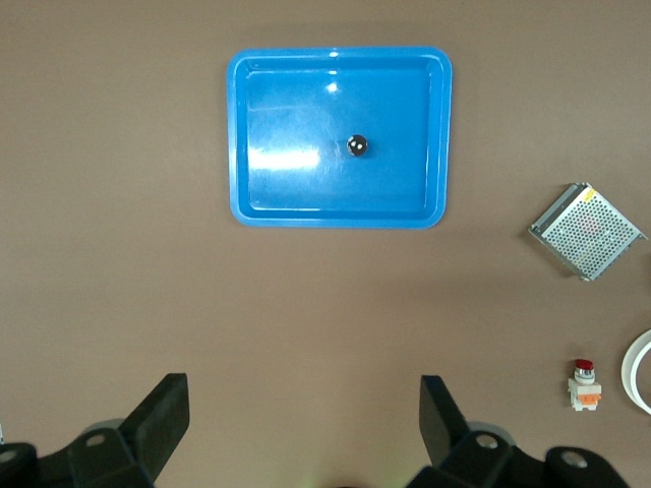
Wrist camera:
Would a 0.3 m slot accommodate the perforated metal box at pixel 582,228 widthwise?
Yes
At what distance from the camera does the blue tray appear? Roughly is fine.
0.61 m
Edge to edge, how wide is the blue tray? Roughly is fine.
0.33 m
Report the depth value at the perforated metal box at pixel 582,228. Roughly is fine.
0.58 m
